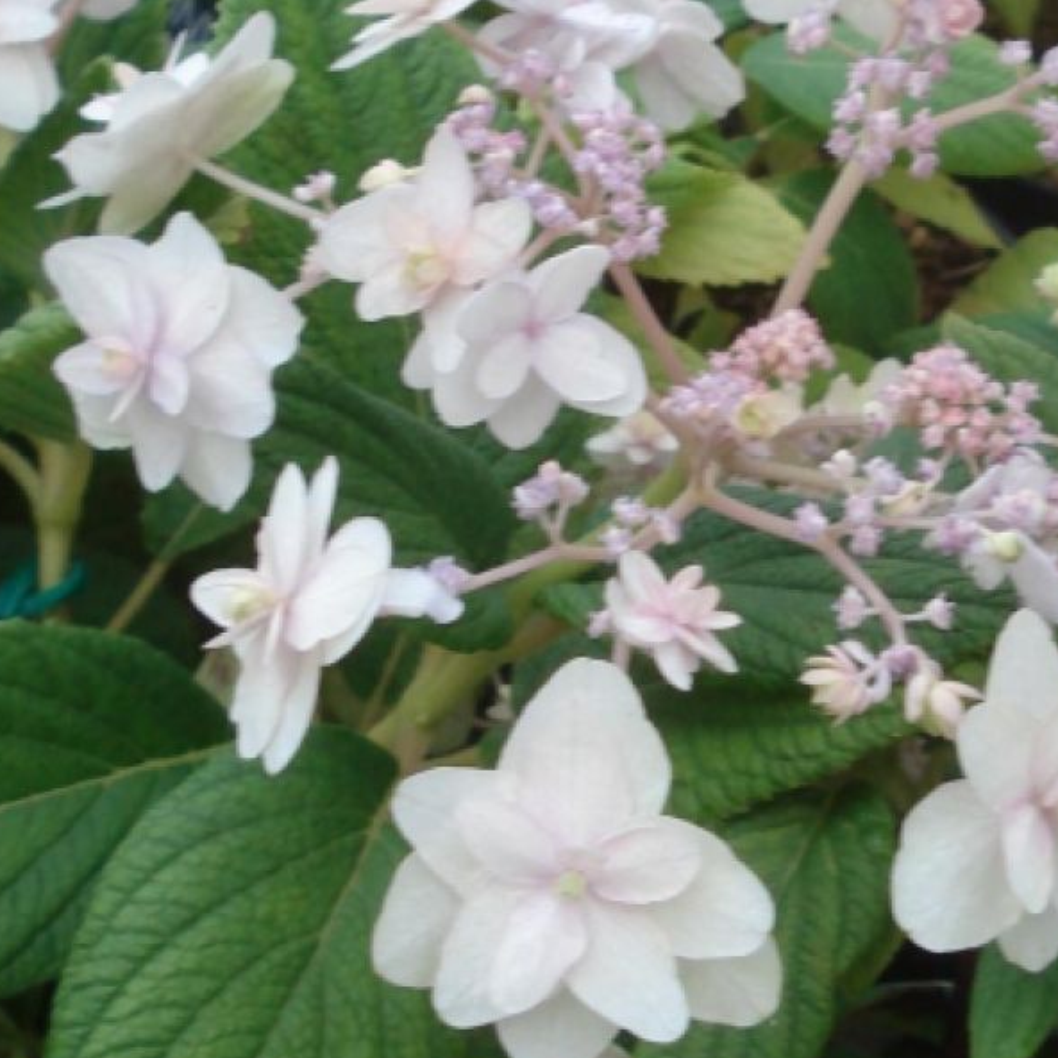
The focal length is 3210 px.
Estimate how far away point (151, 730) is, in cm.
36.3
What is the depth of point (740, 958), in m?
0.30
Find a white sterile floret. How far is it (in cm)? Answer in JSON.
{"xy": [572, 890], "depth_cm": 28.8}
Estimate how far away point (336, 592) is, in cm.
29.3
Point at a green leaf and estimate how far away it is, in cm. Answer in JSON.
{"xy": [236, 1049], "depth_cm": 32.4}
